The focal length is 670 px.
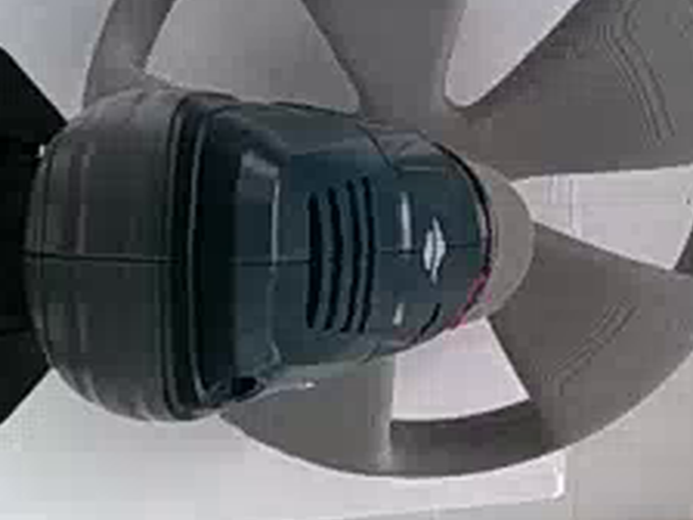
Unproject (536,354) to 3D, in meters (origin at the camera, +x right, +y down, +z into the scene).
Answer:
(0.085, 0.042, 0.297)

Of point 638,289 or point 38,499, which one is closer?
point 638,289

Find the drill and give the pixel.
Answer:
(283, 246)

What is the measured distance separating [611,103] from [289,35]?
0.17 metres

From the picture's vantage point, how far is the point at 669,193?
3.294ft

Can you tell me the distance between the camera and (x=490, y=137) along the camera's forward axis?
0.28 m

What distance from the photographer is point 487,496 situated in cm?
45.6

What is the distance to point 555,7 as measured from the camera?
0.34 metres

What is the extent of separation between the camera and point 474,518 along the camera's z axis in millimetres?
1220

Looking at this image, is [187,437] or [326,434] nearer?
[326,434]

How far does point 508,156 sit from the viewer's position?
0.28 metres

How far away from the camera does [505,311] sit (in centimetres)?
29.7

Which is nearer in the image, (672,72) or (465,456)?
(672,72)

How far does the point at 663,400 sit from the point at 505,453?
962mm

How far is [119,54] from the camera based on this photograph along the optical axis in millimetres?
271

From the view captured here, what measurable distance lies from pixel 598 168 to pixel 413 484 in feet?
0.87

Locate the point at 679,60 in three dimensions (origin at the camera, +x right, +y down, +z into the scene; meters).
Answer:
(0.124, -0.074, 0.243)

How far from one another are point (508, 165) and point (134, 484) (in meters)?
0.31
